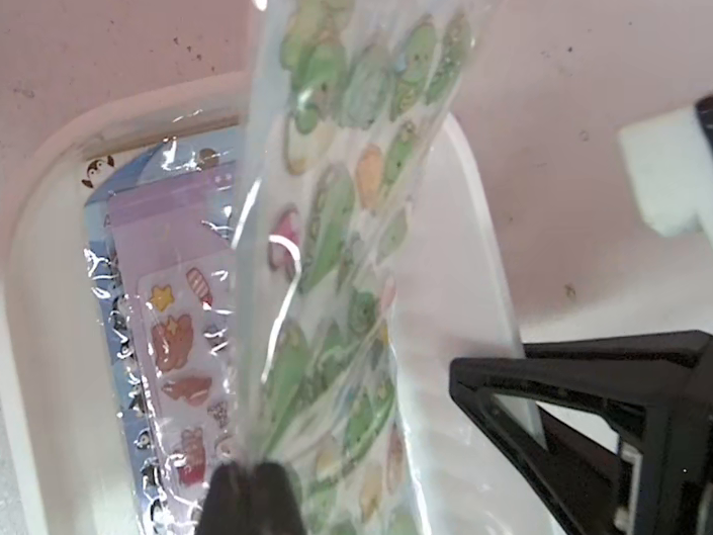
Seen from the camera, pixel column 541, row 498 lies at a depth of 0.260 m.
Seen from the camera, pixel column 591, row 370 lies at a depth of 0.241 m.
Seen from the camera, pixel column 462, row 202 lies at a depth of 0.253 m.
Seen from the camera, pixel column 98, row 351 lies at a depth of 0.253 m.
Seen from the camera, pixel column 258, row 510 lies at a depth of 0.089 m.
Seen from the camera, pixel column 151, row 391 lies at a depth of 0.257 m.
